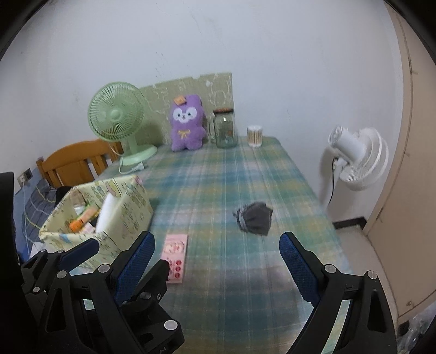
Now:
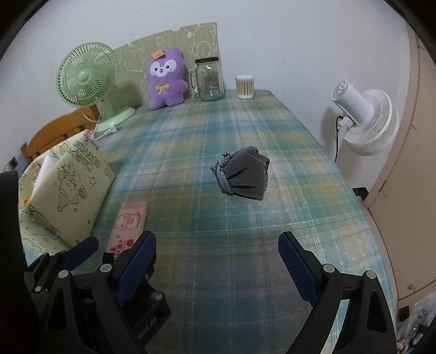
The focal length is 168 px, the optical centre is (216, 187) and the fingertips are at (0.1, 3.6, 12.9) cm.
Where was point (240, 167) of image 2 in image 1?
[254, 215]
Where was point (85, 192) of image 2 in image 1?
[137, 224]
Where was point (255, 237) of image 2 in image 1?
[262, 259]
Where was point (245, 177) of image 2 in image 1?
[257, 221]
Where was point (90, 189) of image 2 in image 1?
[140, 222]
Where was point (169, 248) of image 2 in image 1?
[206, 266]
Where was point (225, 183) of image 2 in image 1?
[244, 224]
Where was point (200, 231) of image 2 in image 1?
[226, 255]
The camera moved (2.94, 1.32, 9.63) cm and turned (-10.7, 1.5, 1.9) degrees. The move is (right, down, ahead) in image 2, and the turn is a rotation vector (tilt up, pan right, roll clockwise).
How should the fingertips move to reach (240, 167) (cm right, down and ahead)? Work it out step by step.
In image 1: (254, 215)
Lens distortion: too large to triangulate
Depth ≈ 16.4 cm
Right of the camera = (x - centre x) · depth / focal length = (240 - 216) · 16.4 / 168 = 2.3 cm
Down from the camera = (y - centre y) · depth / focal length = (167 - 187) · 16.4 / 168 = -2.0 cm
Offset = (right, down, depth) - fingertips = (2.3, -2.0, 16.4) - (0.1, 3.6, 12.9) = (2.2, -5.6, 3.5) cm
Between the fingers? no
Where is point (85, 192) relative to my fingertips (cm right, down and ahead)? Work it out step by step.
In image 1: (137, 224)
Lens distortion: too large to triangulate
Depth ≈ 16.9 cm
Right of the camera ≈ -17.0 cm
Down from the camera ≈ 0.6 cm
Offset = (right, down, depth) - fingertips = (-17.0, 0.6, 16.9) - (0.1, 3.6, 12.9) = (-17.1, -3.0, 4.0) cm
Between the fingers? no
